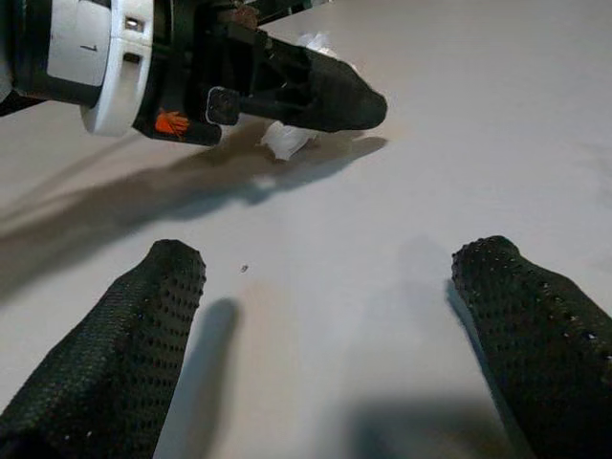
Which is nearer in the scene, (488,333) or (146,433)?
(146,433)

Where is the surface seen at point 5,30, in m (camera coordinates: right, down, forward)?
(-0.084, -0.054, 0.108)

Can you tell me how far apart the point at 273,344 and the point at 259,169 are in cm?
10.1

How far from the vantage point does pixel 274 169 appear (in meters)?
0.18

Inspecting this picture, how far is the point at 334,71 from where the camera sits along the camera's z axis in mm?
155

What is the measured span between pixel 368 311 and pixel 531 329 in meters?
0.04

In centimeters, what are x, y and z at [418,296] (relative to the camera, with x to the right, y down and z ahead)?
(3.1, 2.0, 10.6)

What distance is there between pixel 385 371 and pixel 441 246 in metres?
0.05

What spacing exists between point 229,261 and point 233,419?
0.06 m

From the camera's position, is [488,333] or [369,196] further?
[369,196]

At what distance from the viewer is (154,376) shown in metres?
0.07

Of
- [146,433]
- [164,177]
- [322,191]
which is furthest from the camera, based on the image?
[164,177]

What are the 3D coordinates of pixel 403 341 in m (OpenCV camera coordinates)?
(0.024, 0.029, 0.095)

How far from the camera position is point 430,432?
0.256ft

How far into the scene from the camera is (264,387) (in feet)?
0.31

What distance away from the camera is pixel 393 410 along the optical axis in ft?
0.28

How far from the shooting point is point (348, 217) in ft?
0.46

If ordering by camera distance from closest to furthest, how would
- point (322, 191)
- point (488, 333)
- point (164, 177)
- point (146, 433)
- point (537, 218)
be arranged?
point (146, 433) → point (488, 333) → point (537, 218) → point (322, 191) → point (164, 177)

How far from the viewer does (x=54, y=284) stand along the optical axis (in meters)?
0.14

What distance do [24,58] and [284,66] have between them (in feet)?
0.26

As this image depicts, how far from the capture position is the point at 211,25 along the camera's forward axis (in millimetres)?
128

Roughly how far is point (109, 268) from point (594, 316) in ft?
0.48
